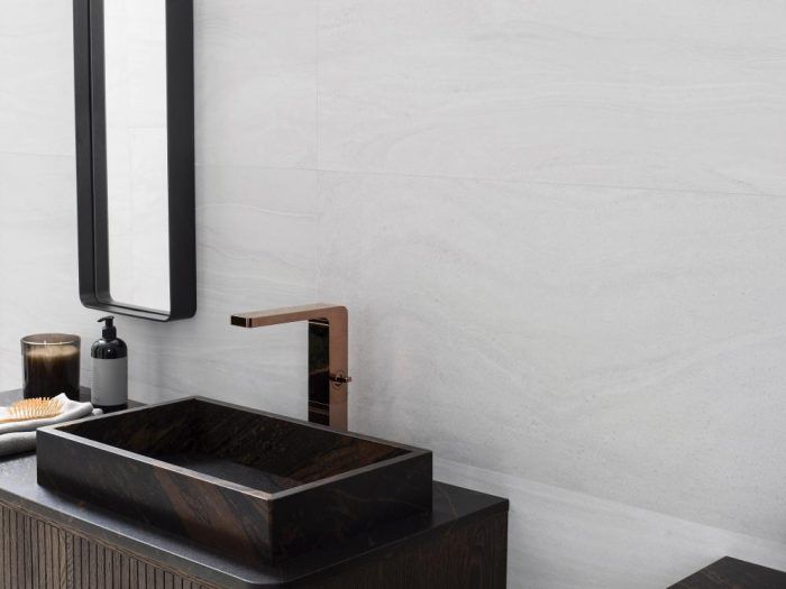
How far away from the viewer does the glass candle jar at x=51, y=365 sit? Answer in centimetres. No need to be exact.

338 cm, roughly.

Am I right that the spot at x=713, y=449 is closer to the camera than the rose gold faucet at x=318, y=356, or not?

yes

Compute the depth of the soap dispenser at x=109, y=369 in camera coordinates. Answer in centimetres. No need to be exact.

Close to 334 cm.

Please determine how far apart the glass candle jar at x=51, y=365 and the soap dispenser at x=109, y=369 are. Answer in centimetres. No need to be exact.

I get 13 cm.

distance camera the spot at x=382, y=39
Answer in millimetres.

2945 mm, roughly.

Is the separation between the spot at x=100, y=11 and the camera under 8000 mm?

yes

